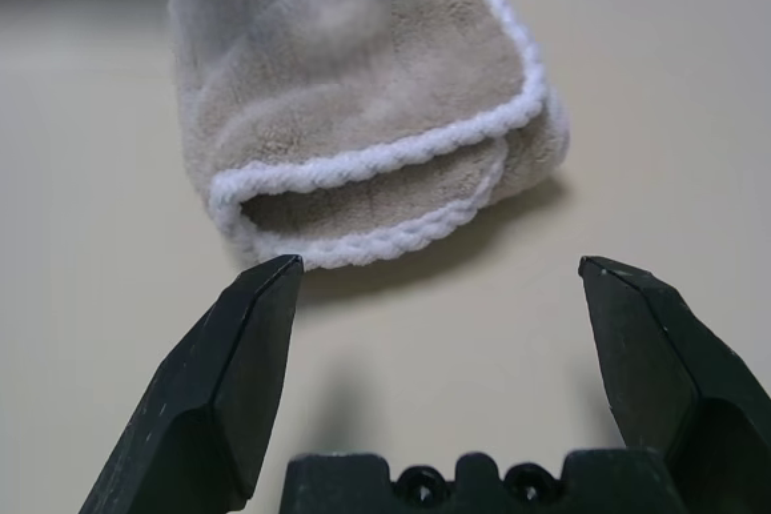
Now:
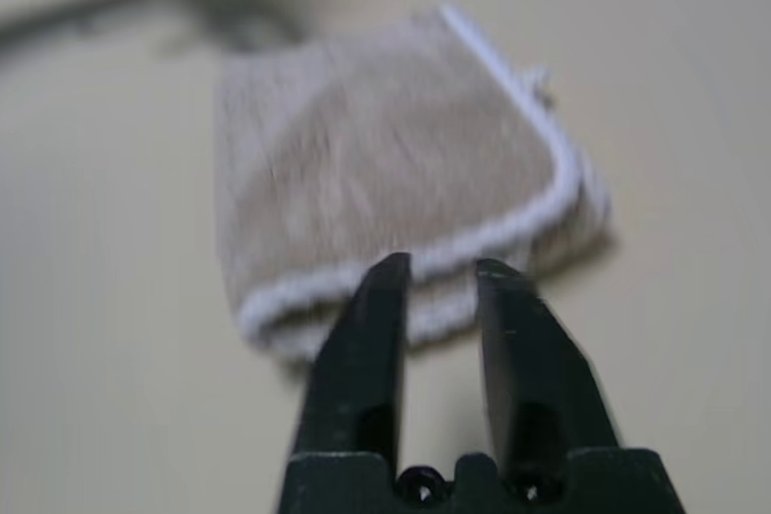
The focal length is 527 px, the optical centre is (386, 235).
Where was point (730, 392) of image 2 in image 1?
hidden
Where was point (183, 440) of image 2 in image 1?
[139, 348]
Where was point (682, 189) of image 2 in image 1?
[627, 147]
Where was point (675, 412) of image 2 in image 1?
hidden
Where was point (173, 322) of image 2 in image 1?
[126, 236]
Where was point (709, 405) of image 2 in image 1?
hidden
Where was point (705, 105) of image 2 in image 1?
[644, 81]
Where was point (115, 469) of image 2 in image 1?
[61, 375]
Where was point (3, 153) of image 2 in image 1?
out of view
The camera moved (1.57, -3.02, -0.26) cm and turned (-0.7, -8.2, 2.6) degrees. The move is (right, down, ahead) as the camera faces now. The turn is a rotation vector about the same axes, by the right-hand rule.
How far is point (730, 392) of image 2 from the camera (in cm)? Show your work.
Match in image 1: hidden, so can't triangulate
Estimated depth ~ 16.9 cm
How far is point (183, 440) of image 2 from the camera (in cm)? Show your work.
Match in image 1: (139, 348)
Lens distortion: small
Without the rotation = (139, 348) rotated by (0.7, 8.2, -2.6) degrees = (231, 344)
Disparity in y = 344 - 440 = -96 px
Pixels from centre = 344 - 235 = 109 px
Depth = (focal length * move down - pixels from centre * move ahead) / disparity = (527 * (-3.02) - 109 * (-0.26)) / (-96) = (-1591.54 - (-28.34)) / (-96) = -1563.2 / (-96) = 16.3 cm
